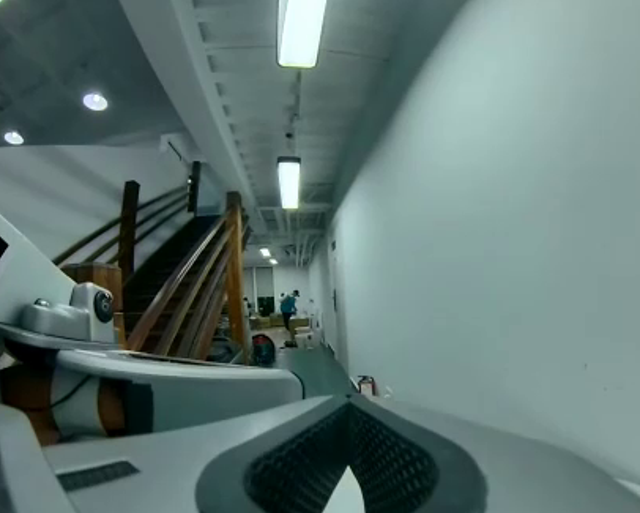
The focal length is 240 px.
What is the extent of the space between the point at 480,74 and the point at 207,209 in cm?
494.0

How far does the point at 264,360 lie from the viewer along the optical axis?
12.203ft

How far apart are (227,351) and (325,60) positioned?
2.345 metres

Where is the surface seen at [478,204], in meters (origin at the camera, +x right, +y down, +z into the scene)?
(0.507, -0.181, 0.668)

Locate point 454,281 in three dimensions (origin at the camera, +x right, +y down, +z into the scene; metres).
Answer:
(0.506, 0.089, 0.804)

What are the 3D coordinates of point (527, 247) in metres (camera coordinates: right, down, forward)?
(0.532, -0.037, 0.482)

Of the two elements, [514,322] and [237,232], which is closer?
[514,322]

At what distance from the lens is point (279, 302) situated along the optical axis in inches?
183.71

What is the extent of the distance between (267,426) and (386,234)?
1480mm

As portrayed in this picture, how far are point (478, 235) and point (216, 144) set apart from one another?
1.980 meters

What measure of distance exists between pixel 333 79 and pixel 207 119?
90.6 cm

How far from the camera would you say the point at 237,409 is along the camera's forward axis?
0.276 ft

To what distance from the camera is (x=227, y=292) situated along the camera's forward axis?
8.779 feet

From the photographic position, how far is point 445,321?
855mm

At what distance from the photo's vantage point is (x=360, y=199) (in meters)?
2.051

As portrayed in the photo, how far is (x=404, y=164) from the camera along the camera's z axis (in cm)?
119.4

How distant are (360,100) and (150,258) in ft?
10.209

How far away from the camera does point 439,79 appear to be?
2.680 feet

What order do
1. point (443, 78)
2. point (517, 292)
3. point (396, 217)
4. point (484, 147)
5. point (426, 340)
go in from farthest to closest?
point (396, 217), point (426, 340), point (443, 78), point (484, 147), point (517, 292)

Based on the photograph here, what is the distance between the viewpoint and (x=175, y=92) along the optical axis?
1.238 metres

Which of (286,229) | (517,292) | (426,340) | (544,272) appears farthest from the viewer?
(286,229)

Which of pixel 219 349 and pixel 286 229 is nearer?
pixel 219 349

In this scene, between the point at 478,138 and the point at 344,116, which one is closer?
the point at 478,138
